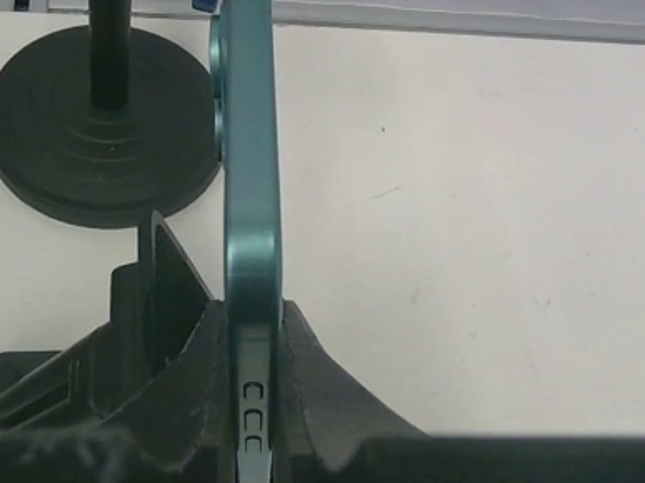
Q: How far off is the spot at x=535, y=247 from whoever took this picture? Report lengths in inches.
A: 13.2 in
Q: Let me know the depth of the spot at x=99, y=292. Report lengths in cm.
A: 26.4 cm
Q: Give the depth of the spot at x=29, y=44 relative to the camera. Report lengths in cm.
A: 30.1 cm
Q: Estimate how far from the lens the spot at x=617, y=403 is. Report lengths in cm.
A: 30.1 cm
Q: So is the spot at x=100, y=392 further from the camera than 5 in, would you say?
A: yes
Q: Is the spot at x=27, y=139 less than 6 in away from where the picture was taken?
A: no
